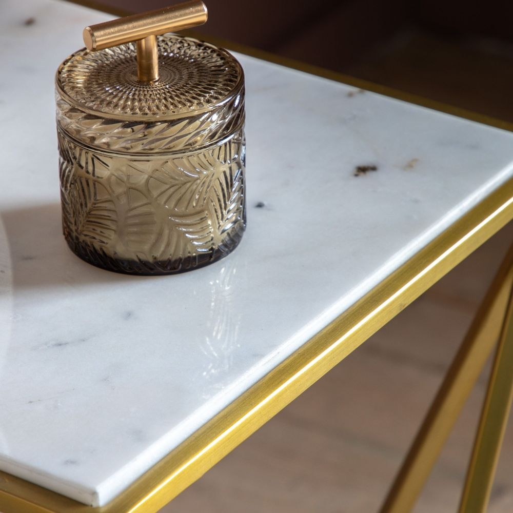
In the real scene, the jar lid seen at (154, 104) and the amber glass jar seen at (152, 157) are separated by 0.024 m, point to point.
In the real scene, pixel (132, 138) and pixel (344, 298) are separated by 0.129 m, point to point.
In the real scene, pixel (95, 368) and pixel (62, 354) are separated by 0.019 m, point to point.
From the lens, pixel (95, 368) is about 0.595 m away.
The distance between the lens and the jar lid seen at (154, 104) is 0.609 m.
